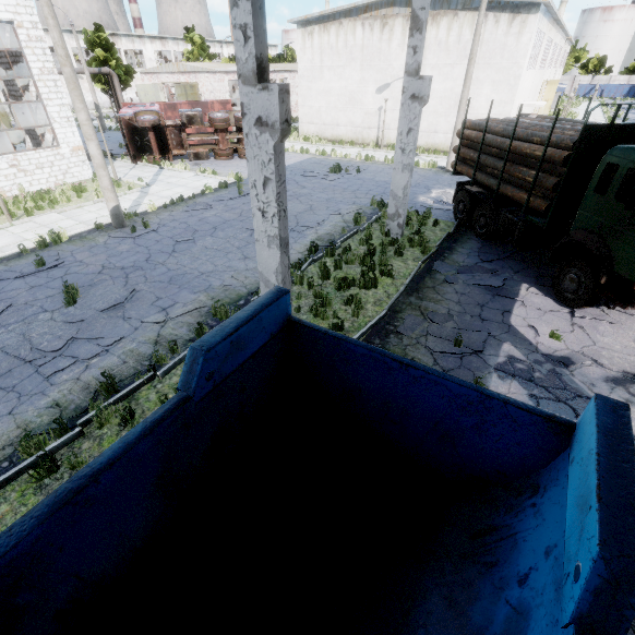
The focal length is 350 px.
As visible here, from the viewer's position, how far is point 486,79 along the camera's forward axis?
2213 cm

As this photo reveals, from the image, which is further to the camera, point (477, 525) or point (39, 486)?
point (39, 486)

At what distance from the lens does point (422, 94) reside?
10119mm

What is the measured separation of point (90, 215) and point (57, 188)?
4.42 m

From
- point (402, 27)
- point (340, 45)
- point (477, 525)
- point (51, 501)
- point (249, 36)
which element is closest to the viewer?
point (51, 501)

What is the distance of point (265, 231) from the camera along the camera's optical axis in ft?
21.4

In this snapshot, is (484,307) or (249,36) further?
(484,307)

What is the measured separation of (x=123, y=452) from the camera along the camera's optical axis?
2.30m

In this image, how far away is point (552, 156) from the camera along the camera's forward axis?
28.8 ft

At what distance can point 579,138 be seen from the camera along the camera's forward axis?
7955 mm

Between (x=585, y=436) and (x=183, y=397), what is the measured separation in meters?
2.76

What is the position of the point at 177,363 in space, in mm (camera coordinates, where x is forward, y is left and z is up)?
(7206, 2914, -962)

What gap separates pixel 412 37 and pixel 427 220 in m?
5.84

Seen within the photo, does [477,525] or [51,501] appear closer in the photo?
[51,501]

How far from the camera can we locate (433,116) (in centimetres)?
2464

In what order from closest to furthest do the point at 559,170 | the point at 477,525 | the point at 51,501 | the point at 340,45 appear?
the point at 51,501, the point at 477,525, the point at 559,170, the point at 340,45

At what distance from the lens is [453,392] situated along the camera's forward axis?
112 inches

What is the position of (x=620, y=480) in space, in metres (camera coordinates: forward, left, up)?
(1.84, -1.57, -0.85)

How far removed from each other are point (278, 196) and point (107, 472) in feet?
16.3

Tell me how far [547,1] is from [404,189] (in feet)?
57.2

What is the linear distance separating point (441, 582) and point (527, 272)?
1020 cm

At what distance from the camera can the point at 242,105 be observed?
17.9 feet

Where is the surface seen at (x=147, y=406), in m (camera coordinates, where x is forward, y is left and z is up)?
(6.38, 3.12, -1.63)
